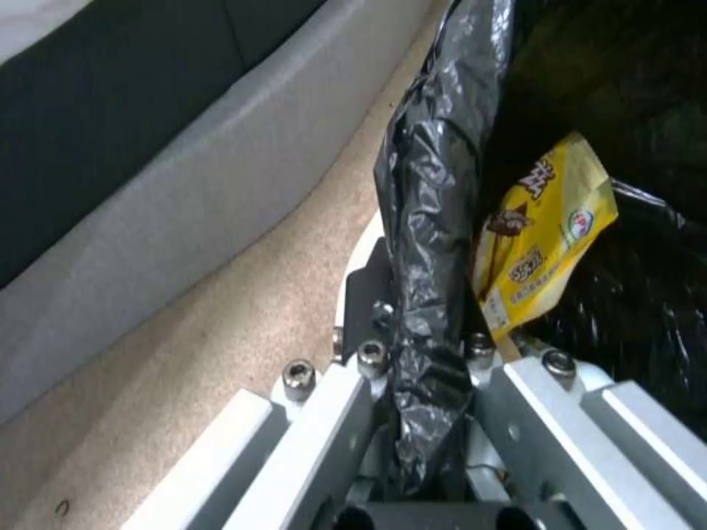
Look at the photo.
The camera depth at pixel 25,483 is 0.435 meters.
Comparing how far pixel 166,417 and pixel 251,286 are from the camera, the farther is pixel 251,286.
As the crow flies, pixel 212,288 to pixel 231,155 is 0.163 meters.
Pixel 300,151 is at a depth of 0.549 meters.
Straight-line distance, pixel 121,192 to pixel 300,151: 0.245 meters.
Comparing pixel 212,288 and pixel 121,192, the more distant object is pixel 212,288.
From where the picture was taken, pixel 231,155 is about 0.466 meters away.
Taking depth into account, pixel 251,286 and pixel 25,483 are 0.323 meters apart.
